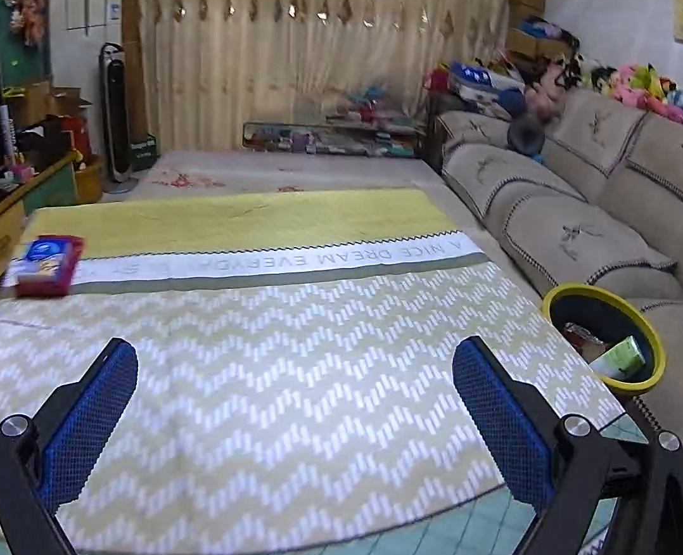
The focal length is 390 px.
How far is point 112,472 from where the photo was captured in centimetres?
21.0

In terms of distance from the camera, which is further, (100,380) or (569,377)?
(569,377)

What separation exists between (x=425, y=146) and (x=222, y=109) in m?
1.529

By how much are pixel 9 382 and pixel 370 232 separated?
0.461 m

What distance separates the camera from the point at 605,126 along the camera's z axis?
5.277ft

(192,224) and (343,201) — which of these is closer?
(192,224)

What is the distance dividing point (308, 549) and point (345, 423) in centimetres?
10.6

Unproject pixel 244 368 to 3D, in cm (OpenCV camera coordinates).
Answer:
(-8.0, 7.7, 31.4)

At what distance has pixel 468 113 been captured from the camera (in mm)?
2221

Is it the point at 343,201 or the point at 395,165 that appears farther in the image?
the point at 395,165

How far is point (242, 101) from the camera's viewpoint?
2641 mm

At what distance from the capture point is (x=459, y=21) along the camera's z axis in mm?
2422

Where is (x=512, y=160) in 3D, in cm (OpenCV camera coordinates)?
(92.0, -58.8, 185.7)

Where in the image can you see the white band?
[282, 263]

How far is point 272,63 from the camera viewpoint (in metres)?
2.574

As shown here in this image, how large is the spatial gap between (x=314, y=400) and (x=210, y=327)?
0.123m

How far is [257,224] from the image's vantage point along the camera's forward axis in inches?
19.73

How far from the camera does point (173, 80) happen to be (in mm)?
2426
